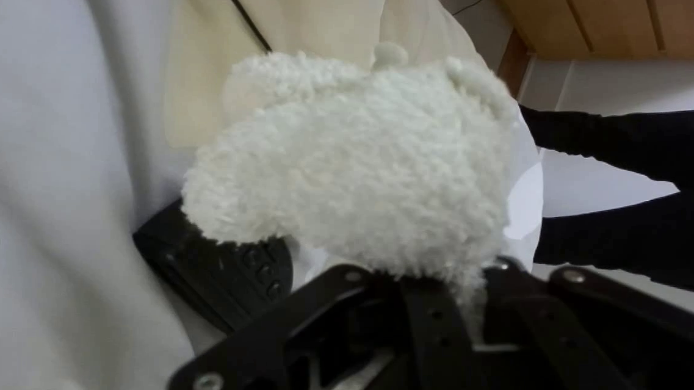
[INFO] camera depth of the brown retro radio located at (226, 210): can't see any brown retro radio
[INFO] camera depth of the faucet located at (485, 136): faucet not found
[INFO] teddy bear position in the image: (375, 164)
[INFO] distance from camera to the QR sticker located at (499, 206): not found
